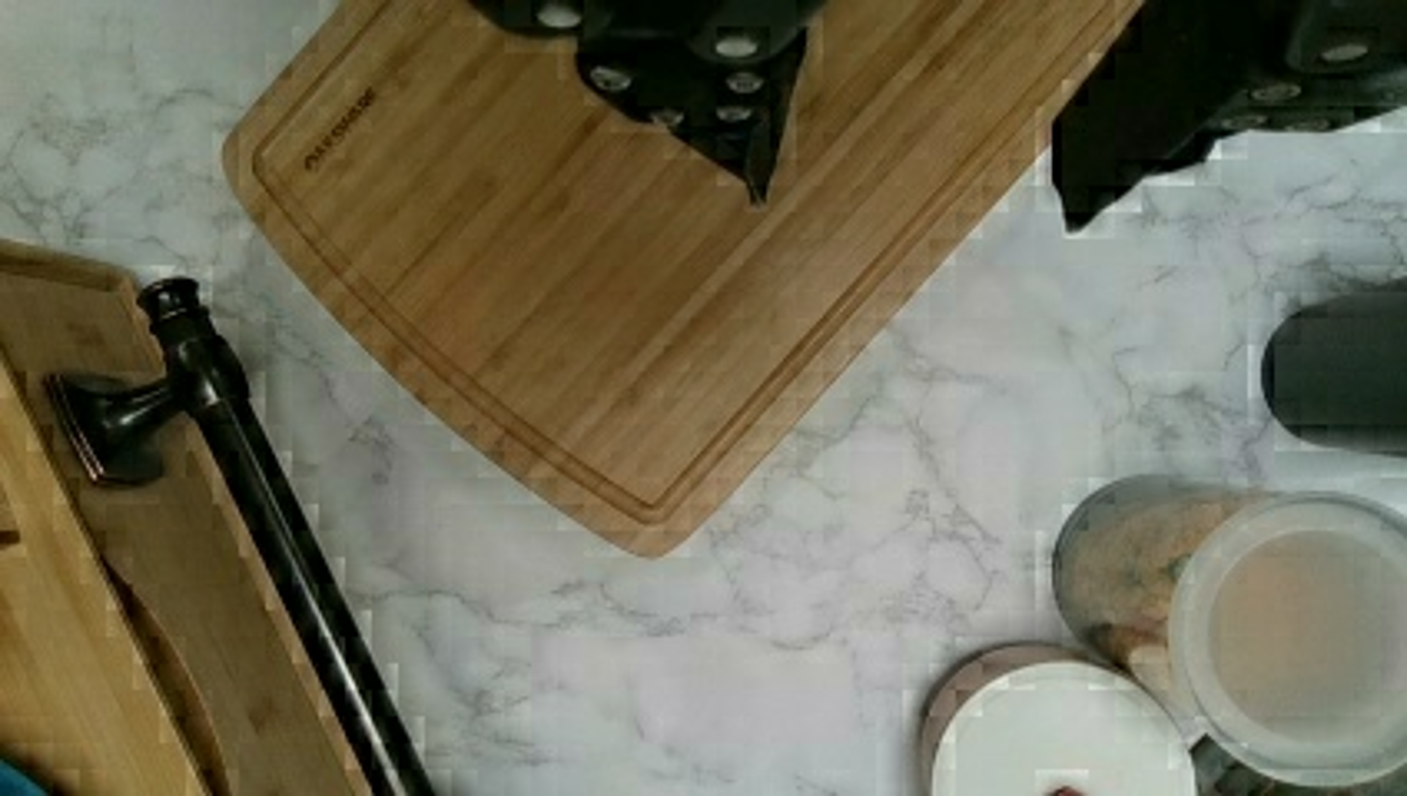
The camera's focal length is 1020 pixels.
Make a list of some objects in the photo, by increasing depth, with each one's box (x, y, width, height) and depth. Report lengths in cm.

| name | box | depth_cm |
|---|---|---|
| clear plastic container | [1055, 478, 352, 308] | 36.1 |
| wooden cutting board | [0, 242, 368, 554] | 39.1 |
| black cylindrical object | [139, 279, 296, 517] | 41.8 |
| white round lid jar | [932, 660, 263, 136] | 43.8 |
| black cylindrical object | [1261, 282, 146, 172] | 45.5 |
| wooden cutting board | [226, 0, 909, 557] | 49.0 |

